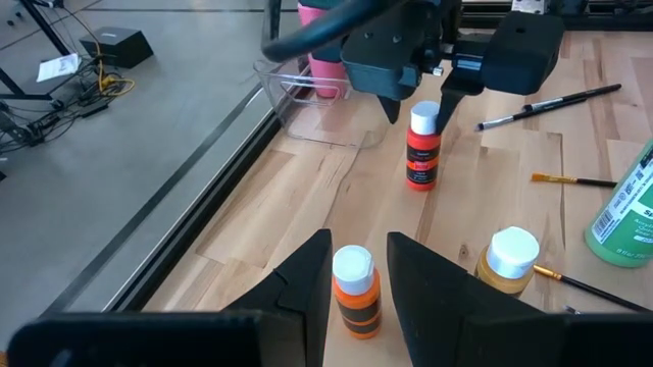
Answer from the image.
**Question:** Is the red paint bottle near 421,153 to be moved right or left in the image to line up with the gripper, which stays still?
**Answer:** left

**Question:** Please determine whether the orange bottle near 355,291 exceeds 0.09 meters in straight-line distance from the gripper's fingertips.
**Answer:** yes

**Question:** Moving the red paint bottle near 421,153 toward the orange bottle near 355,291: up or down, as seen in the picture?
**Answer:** down

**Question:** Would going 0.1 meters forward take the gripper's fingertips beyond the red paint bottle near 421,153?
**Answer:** no

